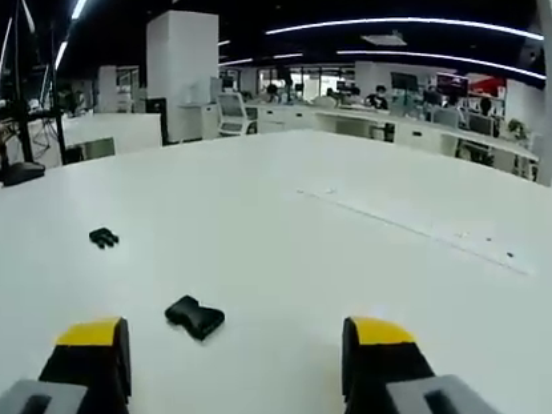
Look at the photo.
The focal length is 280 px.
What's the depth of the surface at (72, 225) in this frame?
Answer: 23.8 cm
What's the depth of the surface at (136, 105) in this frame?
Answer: 475.8 cm
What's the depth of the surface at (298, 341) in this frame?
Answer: 13.8 cm
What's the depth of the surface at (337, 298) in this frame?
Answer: 17.1 cm
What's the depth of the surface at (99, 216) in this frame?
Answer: 26.5 cm
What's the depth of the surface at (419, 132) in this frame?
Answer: 189.0 cm
